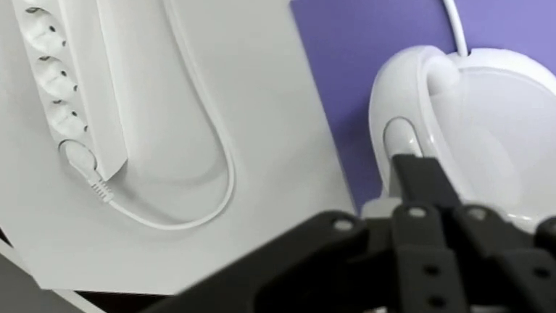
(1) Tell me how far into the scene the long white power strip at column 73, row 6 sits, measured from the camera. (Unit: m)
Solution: Measured from the camera, the long white power strip at column 73, row 6 is 0.44 meters away.
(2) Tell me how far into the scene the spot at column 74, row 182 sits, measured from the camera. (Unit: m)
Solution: Measured from the camera, the spot at column 74, row 182 is 0.60 meters away.
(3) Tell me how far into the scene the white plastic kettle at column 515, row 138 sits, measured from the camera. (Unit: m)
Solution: Measured from the camera, the white plastic kettle at column 515, row 138 is 0.30 meters away.
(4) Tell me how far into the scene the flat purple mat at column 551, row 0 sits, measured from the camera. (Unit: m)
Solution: Measured from the camera, the flat purple mat at column 551, row 0 is 0.34 meters away.
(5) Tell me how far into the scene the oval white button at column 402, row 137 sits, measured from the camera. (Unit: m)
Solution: Measured from the camera, the oval white button at column 402, row 137 is 0.26 meters away.
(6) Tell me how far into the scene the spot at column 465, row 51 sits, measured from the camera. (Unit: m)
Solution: Measured from the camera, the spot at column 465, row 51 is 0.37 meters away.
